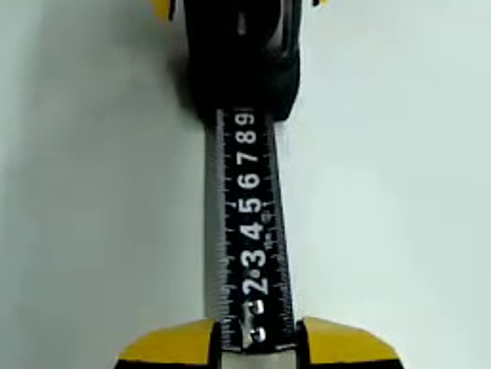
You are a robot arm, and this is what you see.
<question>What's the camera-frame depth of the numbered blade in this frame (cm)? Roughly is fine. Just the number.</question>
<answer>13</answer>
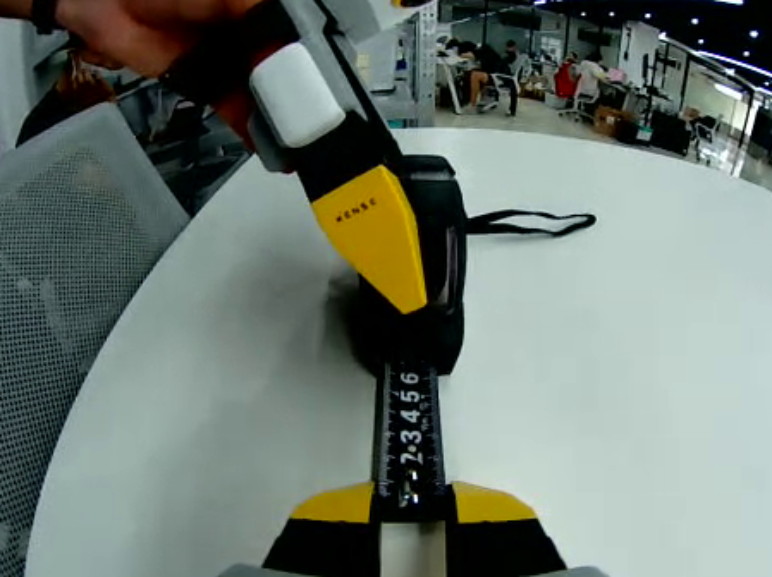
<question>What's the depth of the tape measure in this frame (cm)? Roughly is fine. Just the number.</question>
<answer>12</answer>
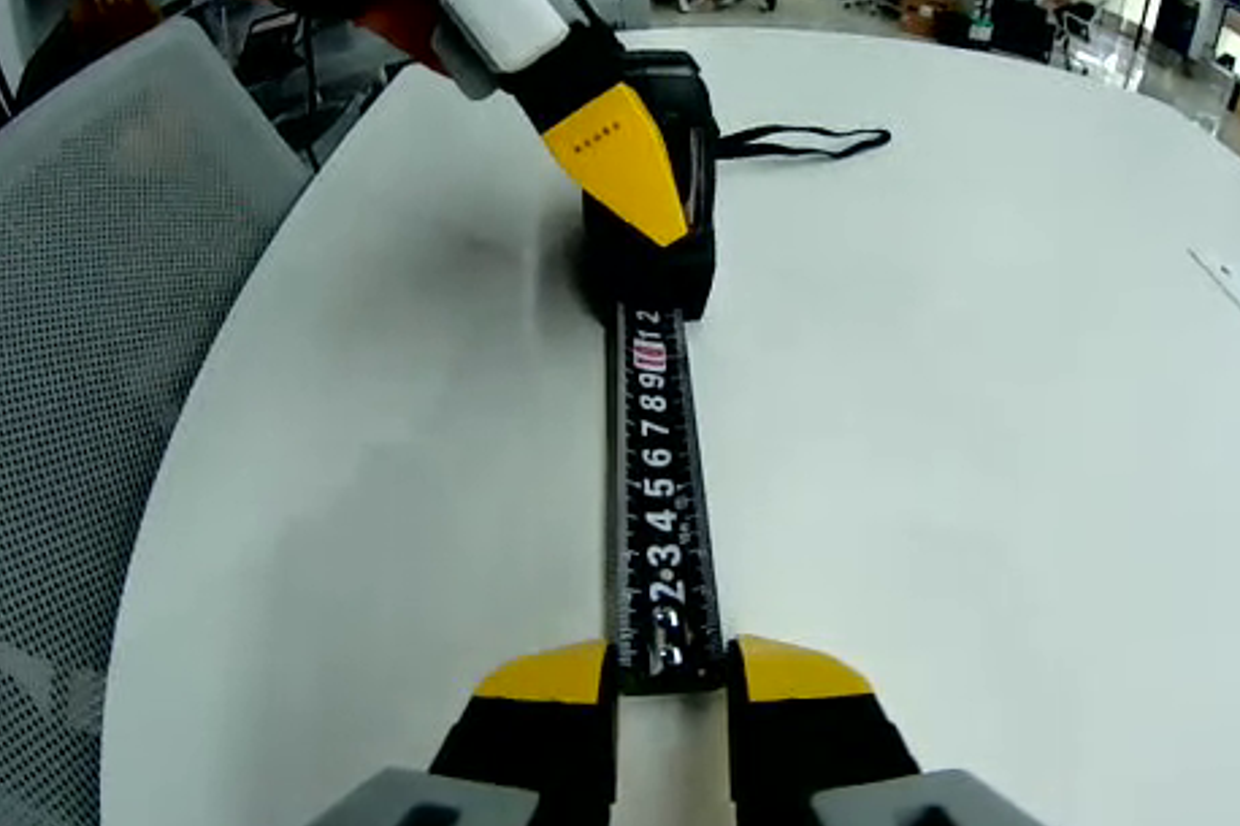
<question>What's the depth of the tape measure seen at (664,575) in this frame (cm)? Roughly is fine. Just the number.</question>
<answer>13</answer>
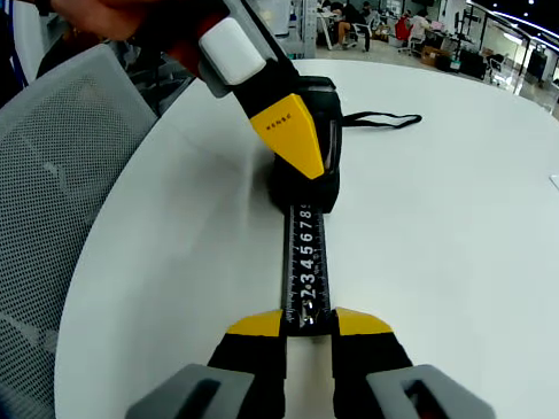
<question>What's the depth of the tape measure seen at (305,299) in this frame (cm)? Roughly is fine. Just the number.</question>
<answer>12</answer>
